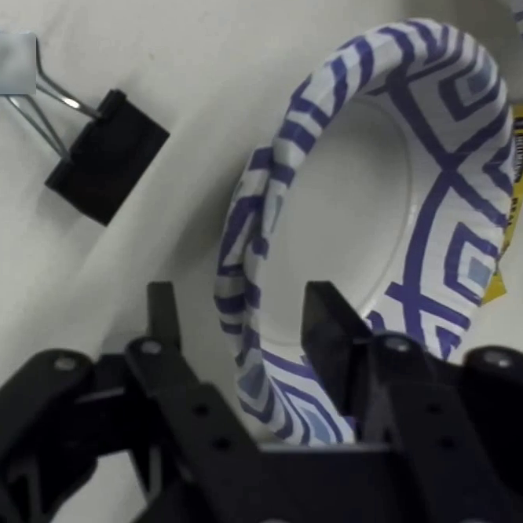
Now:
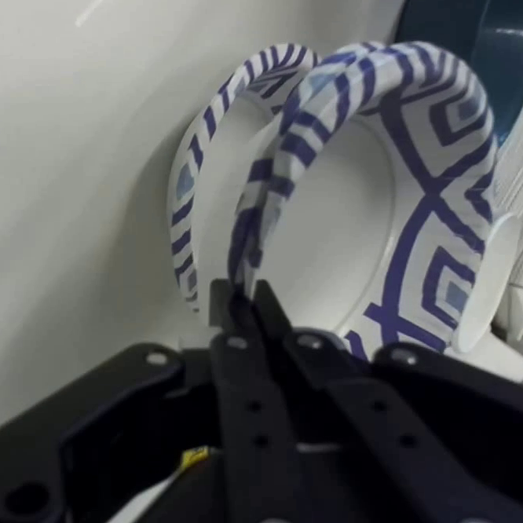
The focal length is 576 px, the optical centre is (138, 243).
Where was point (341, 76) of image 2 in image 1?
moved
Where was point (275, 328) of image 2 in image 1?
on the gripper
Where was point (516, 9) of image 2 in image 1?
out of view
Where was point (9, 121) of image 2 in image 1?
out of view
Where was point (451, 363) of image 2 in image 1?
on the gripper
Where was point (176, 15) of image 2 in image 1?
out of view
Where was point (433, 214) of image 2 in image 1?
moved
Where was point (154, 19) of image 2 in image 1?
out of view
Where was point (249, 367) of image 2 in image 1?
on the gripper
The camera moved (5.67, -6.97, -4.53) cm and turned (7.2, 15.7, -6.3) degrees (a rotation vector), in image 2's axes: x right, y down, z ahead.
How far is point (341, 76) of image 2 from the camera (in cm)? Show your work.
Match in image 1: it moved, so can't triangulate
Estimated depth ≈ 15.5 cm
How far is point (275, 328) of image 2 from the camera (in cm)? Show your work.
Match in image 1: it moves with the camera, so can't triangulate
Estimated depth ≈ 13.7 cm
